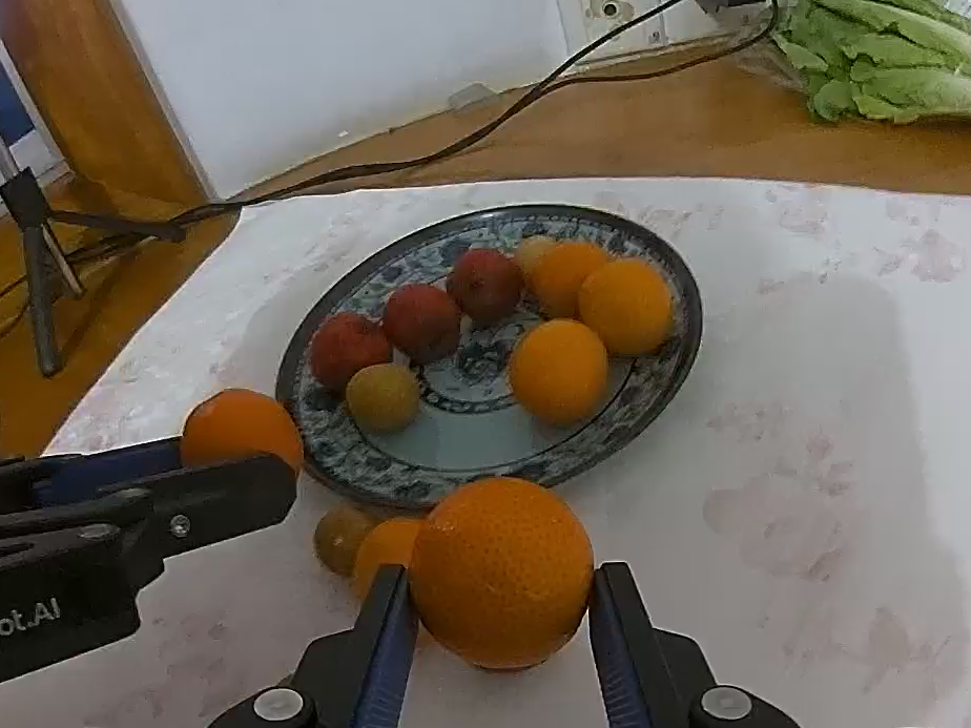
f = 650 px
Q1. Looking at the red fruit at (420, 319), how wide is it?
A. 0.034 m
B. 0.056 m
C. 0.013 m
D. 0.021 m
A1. A

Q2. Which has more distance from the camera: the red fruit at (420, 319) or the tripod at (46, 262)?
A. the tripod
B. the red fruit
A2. A

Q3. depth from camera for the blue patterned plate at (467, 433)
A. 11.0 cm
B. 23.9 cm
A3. B

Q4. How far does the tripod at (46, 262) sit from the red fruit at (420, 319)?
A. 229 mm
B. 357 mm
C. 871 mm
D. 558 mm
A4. B

